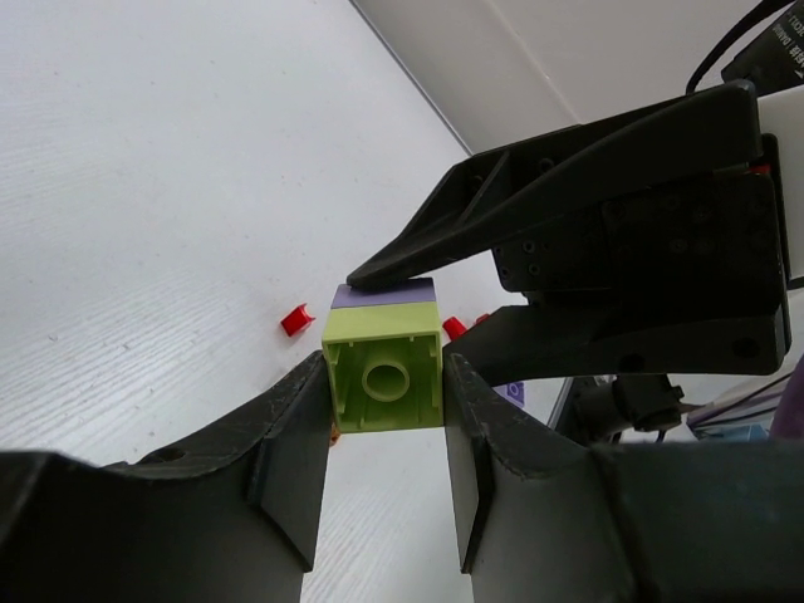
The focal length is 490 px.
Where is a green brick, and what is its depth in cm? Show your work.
Pixel: (381, 348)
Endpoints: (379, 305), (388, 430)
Span in the image = sqrt((388 - 379)^2 + (430 - 305)^2) = 125 px
Physical span ≈ 3.5 cm
Distance from the camera = focal length * physical span / span in the image = 490 * 3.5 / 125 = 13.7 cm
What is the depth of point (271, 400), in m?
0.104
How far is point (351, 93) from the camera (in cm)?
64.7
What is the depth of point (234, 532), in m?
0.065
